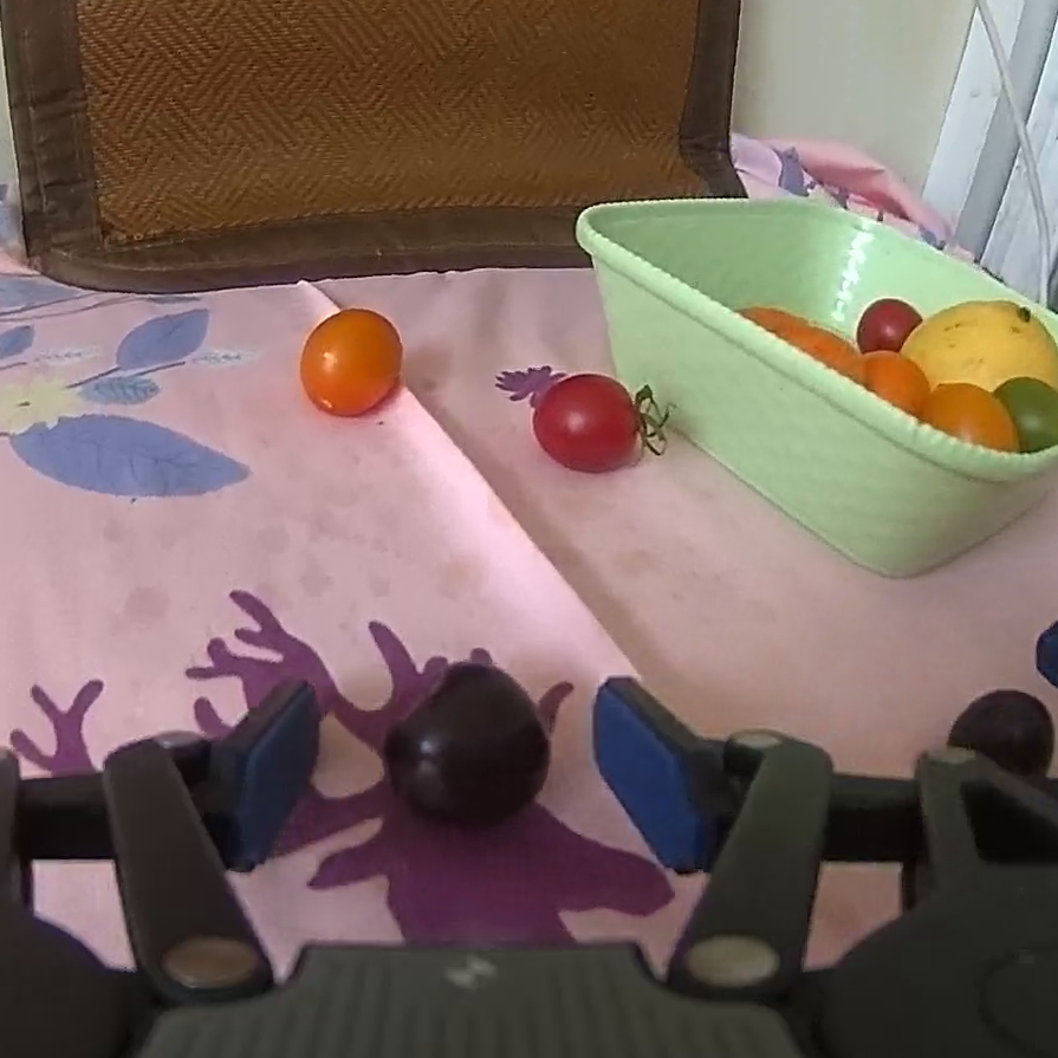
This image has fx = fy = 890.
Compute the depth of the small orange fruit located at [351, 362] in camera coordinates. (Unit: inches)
about 9.6 inches
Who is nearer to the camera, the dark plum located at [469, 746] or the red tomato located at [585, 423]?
the dark plum
